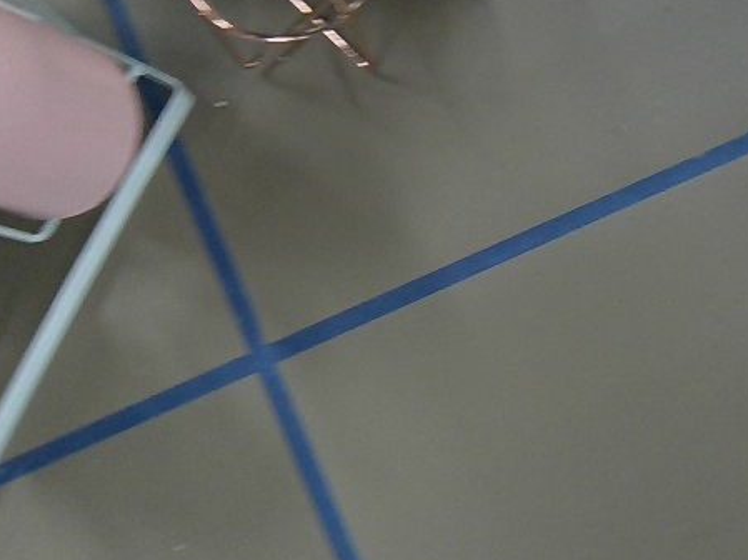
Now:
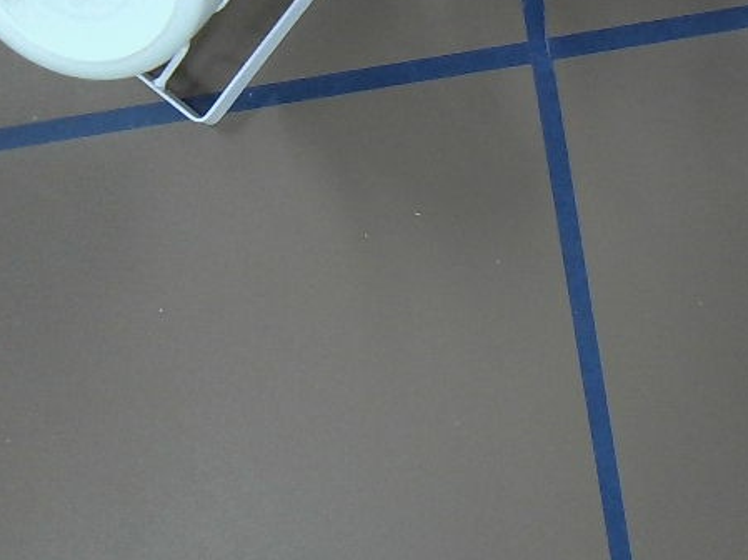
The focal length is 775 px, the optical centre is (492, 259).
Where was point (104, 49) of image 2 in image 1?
out of view
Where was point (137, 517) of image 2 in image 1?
out of view
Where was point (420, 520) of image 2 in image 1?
out of view
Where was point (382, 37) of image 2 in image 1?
[114, 385]
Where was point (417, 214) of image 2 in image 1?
[176, 546]
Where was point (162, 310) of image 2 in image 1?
out of view
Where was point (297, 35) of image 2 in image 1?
[35, 405]
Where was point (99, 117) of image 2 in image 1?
out of view
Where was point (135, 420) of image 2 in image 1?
out of view
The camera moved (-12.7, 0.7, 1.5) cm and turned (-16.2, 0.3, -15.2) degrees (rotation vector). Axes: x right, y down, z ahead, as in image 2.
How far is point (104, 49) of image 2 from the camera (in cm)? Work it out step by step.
In image 1: out of view, so can't triangulate
Estimated depth ≈ 19.7 cm
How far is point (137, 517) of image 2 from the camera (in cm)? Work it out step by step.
In image 1: out of view, so can't triangulate
Estimated depth ≈ 36.6 cm
